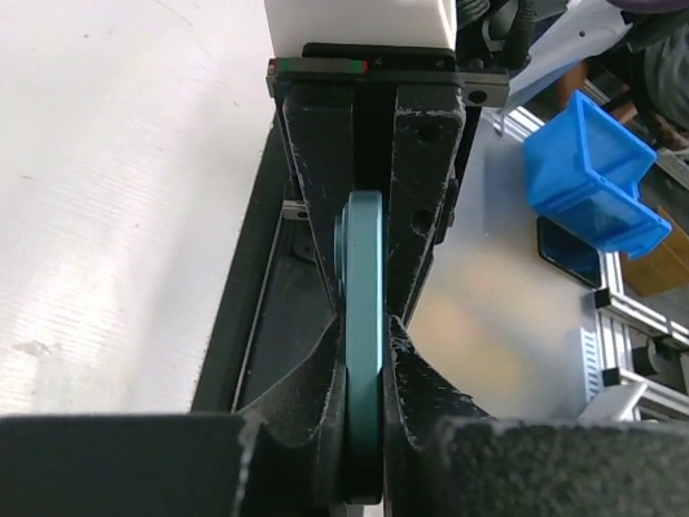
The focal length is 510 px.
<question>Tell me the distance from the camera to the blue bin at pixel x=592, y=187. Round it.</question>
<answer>Roughly 66 centimeters.</answer>
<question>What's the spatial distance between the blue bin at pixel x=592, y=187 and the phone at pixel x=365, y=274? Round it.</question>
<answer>About 65 centimeters.</answer>
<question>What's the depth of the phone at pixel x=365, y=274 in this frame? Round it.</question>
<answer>I'd say 11 centimeters.</answer>
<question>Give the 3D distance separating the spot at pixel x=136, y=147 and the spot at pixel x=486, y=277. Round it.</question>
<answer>Around 42 centimeters.</answer>
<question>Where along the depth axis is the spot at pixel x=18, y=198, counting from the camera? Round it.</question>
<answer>Somewhere near 39 centimeters.</answer>
